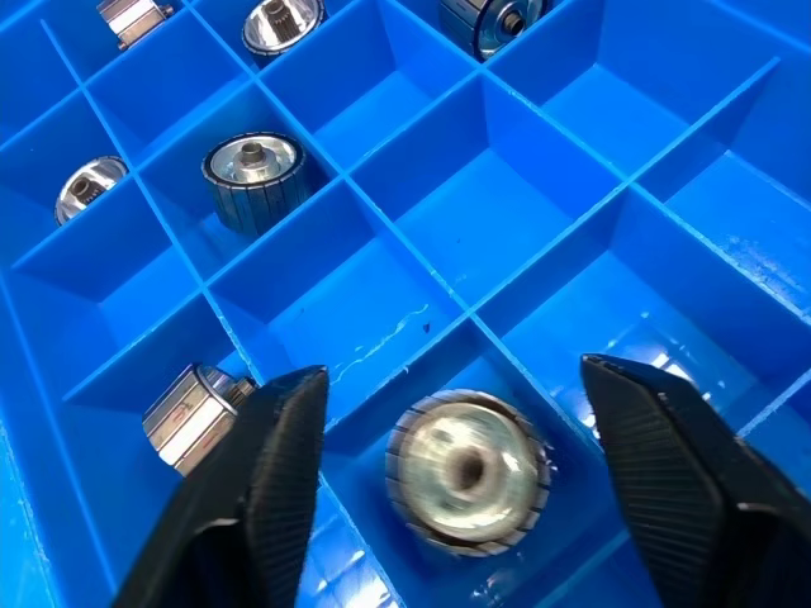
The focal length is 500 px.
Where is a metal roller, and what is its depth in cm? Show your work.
Position in the image: (469, 469)
Endpoints: (407, 412), (526, 531)
Size in the image = sqrt((526 - 407)^2 + (531 - 412)^2) = 168 px
Actual size: about 3.8 cm
Distance = focal length * actual size / size in the image = 500 * 3.8 / 168 = 11.3 cm
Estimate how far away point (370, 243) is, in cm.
16.7
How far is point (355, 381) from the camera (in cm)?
15.4
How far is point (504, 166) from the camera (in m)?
0.169
